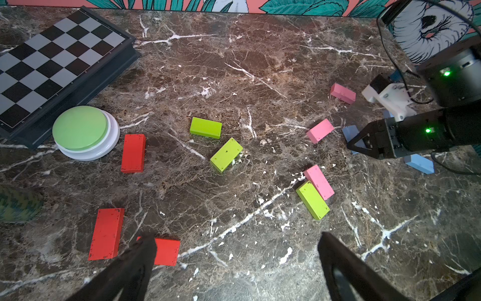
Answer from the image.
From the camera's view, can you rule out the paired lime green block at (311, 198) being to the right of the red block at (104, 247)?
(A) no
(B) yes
(A) no
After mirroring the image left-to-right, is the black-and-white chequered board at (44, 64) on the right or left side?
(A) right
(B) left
(A) right
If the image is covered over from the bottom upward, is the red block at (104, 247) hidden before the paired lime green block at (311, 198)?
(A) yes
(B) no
(A) yes
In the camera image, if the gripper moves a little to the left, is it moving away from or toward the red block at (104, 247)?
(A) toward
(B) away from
(A) toward
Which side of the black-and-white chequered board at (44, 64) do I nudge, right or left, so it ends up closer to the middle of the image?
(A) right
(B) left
(B) left
